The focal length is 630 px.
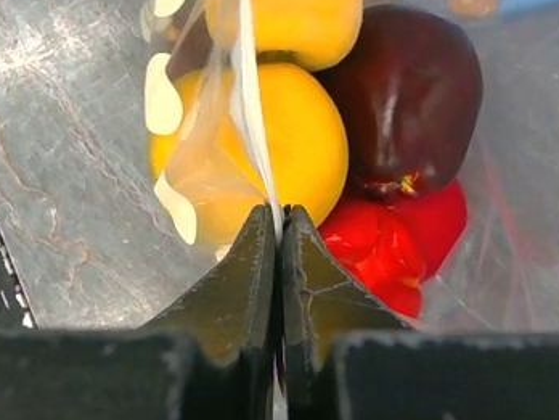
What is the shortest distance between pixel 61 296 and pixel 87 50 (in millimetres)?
140

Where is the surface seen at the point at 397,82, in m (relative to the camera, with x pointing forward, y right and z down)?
(0.242, 0.046, -0.050)

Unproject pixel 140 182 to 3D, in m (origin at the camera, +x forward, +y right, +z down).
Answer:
(0.361, -0.080, -0.016)

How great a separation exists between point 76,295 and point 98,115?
103mm

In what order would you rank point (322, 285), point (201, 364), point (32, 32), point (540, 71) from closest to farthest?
1. point (201, 364)
2. point (322, 285)
3. point (32, 32)
4. point (540, 71)

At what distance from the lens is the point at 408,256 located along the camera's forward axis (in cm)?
26.2

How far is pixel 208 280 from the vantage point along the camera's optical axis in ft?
0.327

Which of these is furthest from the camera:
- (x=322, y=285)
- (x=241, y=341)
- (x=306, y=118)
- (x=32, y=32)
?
(x=32, y=32)

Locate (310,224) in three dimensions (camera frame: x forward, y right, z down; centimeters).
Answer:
(13.0, 0.6, 0.3)

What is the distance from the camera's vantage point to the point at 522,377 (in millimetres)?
34

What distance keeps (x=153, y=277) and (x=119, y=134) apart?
8.4cm

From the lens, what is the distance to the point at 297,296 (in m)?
0.092

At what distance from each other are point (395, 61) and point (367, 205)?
2.37 inches

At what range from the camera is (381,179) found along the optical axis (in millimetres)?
253

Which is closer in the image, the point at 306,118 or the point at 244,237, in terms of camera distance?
the point at 244,237

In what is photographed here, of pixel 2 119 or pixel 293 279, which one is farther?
pixel 2 119

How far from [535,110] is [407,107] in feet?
0.575

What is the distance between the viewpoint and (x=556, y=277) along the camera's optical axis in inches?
15.37

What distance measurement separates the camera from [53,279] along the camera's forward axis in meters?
0.361

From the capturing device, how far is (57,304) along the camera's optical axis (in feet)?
1.190

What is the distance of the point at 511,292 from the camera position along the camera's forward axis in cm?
38.9

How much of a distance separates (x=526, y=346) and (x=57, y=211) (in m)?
0.352
